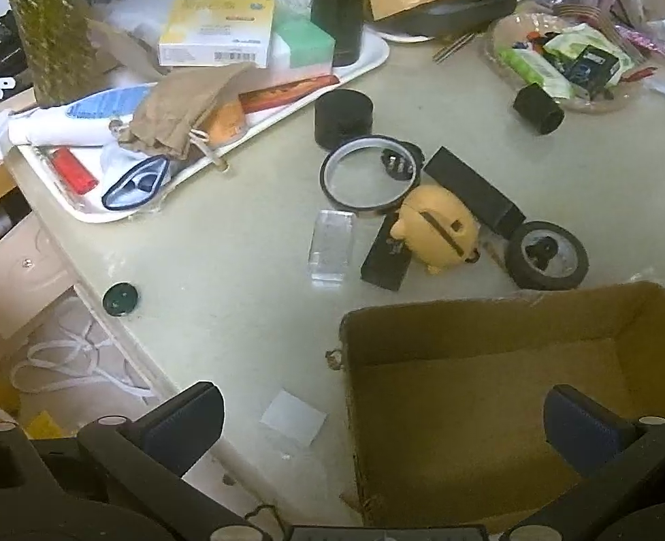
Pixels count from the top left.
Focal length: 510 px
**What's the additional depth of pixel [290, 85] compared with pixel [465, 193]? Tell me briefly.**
It's 14.0 centimeters farther away.

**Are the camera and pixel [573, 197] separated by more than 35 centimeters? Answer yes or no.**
Yes

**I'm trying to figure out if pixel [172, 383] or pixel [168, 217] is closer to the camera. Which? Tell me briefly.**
pixel [172, 383]

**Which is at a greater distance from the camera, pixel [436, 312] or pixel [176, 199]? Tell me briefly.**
Farther: pixel [176, 199]

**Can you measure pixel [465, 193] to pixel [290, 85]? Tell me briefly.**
Looks like 25.4 centimeters.

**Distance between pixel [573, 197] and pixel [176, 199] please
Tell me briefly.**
Around 38.7 centimeters.

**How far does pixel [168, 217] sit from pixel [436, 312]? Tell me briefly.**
roughly 26.3 centimeters

